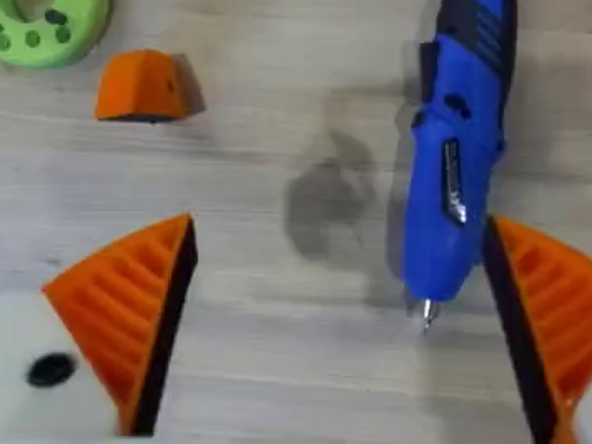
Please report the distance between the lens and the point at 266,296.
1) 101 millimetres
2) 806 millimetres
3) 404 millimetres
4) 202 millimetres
3) 404 millimetres
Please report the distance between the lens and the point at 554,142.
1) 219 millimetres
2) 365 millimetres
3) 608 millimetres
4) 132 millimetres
2) 365 millimetres
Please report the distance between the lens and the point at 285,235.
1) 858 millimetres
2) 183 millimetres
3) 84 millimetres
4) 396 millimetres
4) 396 millimetres
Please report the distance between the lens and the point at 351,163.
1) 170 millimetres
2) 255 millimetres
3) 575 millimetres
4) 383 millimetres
4) 383 millimetres
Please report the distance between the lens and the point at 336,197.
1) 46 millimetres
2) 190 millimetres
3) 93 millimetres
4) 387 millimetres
4) 387 millimetres
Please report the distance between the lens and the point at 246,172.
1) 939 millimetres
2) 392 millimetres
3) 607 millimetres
2) 392 millimetres
